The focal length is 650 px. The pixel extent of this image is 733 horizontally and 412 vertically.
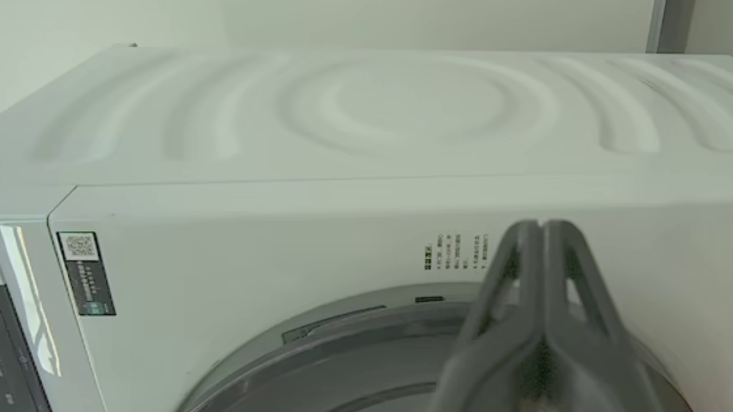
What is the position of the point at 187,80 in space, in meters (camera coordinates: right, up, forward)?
(-0.123, 0.089, 0.491)

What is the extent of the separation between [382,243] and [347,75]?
19.9 cm

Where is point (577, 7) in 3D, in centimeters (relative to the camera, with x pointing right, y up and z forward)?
(22.6, 21.7, 66.5)

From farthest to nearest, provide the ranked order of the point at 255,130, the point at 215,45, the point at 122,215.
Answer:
the point at 215,45 > the point at 255,130 > the point at 122,215

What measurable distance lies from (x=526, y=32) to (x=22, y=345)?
1.752ft

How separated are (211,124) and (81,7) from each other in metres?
0.34

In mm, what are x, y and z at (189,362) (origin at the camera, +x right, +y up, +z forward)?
(-89, -81, 364)

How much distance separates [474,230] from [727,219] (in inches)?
5.56

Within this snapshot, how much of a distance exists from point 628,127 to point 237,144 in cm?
24.0

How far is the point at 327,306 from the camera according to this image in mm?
347

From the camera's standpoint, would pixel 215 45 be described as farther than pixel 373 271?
Yes

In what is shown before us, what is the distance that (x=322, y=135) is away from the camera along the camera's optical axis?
15.74 inches

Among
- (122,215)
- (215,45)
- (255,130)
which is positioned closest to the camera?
(122,215)

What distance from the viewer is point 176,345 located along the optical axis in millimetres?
359

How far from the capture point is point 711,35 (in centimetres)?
62.6

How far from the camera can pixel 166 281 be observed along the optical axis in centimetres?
34.1

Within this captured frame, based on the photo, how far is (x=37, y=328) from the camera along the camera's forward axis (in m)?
0.36

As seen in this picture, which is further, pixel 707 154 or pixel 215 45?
pixel 215 45

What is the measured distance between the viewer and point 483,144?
0.38m

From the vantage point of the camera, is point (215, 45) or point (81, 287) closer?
point (81, 287)

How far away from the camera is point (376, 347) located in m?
0.33

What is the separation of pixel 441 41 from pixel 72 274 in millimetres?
473

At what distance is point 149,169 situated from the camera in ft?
1.21
